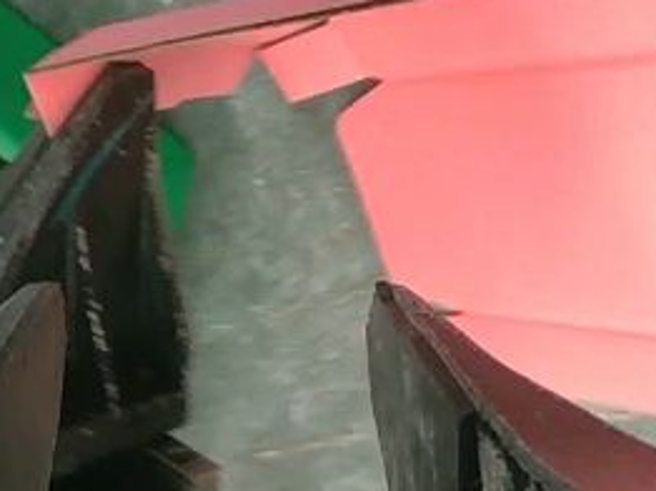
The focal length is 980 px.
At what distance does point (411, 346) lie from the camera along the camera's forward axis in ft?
0.39

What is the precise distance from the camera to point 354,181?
0.31 m

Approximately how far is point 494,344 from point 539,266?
0.04 metres

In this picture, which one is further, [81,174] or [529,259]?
[529,259]

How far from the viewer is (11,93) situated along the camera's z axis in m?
0.34

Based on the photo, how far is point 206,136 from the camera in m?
0.35

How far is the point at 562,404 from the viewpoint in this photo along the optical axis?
104mm

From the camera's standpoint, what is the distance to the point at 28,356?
119 millimetres

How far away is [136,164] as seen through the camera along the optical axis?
8.66 inches

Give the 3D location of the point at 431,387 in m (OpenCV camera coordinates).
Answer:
(0.011, 0.015, 0.106)

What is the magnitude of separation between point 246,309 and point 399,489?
263 millimetres

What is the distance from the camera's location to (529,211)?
27.3 cm

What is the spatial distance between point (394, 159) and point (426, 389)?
0.617ft

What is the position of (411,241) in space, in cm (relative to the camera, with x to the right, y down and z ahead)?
(2.5, -0.1, 30.5)

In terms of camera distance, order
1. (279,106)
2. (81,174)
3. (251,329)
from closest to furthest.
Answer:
(81,174) < (279,106) < (251,329)

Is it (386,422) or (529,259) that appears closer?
(386,422)

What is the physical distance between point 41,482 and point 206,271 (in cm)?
26.8

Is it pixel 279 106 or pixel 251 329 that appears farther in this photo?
pixel 251 329

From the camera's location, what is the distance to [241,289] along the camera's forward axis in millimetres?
383

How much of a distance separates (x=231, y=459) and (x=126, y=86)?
267 millimetres

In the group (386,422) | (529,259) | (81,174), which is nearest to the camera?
(386,422)

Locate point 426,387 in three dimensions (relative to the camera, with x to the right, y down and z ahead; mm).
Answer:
(10, 15, 107)

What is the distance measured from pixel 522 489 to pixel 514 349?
0.23 metres
